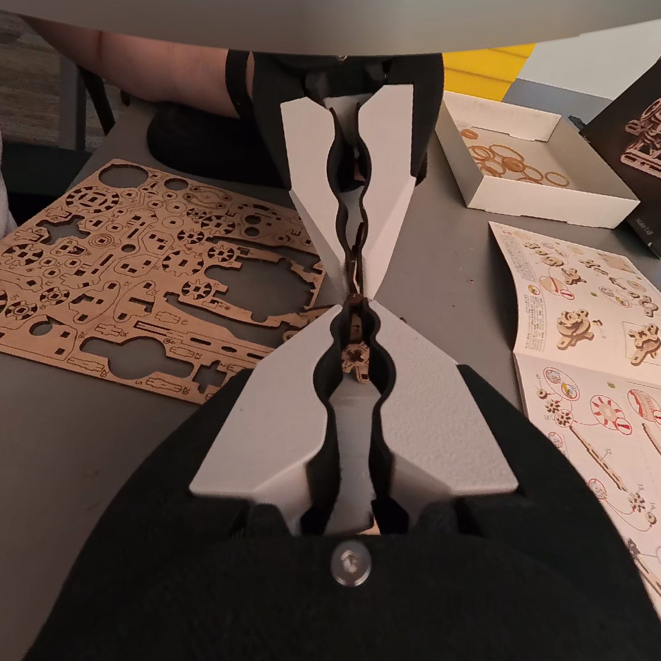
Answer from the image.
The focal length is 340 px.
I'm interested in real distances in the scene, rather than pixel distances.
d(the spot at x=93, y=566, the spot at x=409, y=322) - 7.5 in
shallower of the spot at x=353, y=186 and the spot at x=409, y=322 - The spot at x=409, y=322
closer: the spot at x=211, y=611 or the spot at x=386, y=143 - The spot at x=211, y=611
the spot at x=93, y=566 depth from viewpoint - 2.2 in
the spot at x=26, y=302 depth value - 7.4 in
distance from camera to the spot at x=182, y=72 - 10.8 in
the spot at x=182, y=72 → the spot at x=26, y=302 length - 8.4 in
